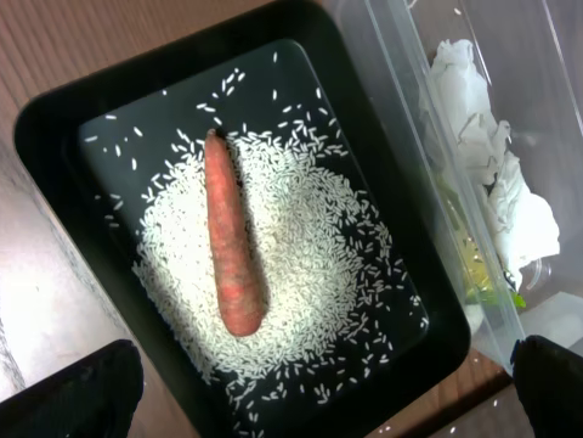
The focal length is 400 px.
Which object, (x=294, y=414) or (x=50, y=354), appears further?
(x=294, y=414)

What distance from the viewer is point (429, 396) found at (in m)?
0.317

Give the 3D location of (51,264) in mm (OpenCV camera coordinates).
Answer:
(-144, 28, 250)

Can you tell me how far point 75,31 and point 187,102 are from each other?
74 millimetres

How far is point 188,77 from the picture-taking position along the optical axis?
25.8cm

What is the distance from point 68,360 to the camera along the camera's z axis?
25.7 cm

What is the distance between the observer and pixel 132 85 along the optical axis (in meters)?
0.239

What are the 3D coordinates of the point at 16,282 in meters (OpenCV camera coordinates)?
(-0.163, 0.038, 0.247)

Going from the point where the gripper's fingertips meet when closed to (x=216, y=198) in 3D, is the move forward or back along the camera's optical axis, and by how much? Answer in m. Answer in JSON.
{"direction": "forward", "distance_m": 0.152}

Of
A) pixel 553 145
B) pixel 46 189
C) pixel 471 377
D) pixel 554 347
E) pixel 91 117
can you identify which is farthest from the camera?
pixel 471 377

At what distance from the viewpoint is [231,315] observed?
0.255 m

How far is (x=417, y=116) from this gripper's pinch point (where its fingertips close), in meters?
0.163

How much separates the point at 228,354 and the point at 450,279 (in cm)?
16.1

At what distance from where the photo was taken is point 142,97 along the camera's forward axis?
0.253m

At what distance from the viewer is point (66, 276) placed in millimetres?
252

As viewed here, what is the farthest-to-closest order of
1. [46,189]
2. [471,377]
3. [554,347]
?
1. [471,377]
2. [46,189]
3. [554,347]

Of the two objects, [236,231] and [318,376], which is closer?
[236,231]

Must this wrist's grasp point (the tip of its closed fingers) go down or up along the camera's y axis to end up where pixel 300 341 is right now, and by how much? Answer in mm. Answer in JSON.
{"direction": "down", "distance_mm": 54}

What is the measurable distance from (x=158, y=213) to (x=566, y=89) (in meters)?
0.286

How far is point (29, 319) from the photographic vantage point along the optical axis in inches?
9.85

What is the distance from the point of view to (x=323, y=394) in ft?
0.961

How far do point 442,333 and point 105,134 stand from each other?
274mm

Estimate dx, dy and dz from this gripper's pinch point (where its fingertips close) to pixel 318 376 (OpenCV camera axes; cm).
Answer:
(1.3, 8.3, 19.6)

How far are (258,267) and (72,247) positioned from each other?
11.4cm

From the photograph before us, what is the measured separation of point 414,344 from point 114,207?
239 mm

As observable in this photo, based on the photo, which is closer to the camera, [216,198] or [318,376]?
[216,198]

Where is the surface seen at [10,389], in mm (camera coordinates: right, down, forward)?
(-169, 103, 251)
